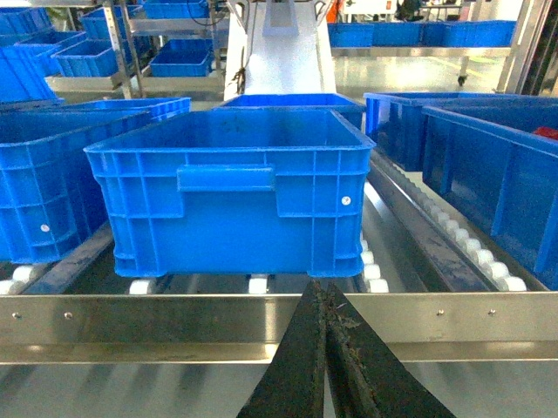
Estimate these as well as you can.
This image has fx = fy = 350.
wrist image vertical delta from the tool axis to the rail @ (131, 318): down: 21.4 centimetres
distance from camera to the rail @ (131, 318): 38.0 centimetres
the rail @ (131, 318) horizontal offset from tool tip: left: 18.0 centimetres
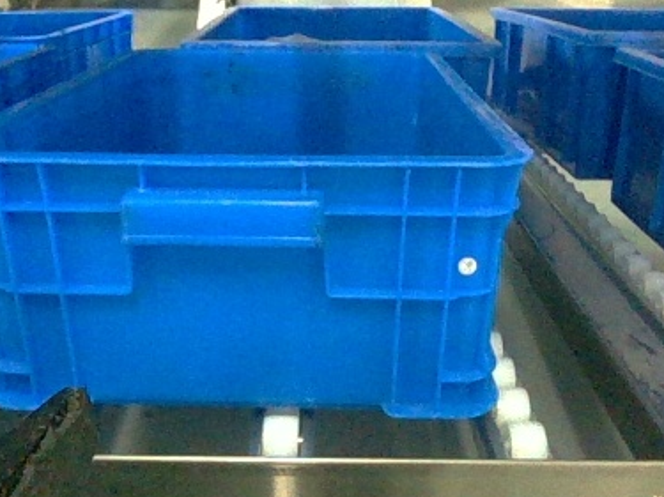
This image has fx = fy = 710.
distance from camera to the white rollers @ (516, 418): 44.9 centimetres
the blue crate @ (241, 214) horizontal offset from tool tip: left: 5.0 centimetres
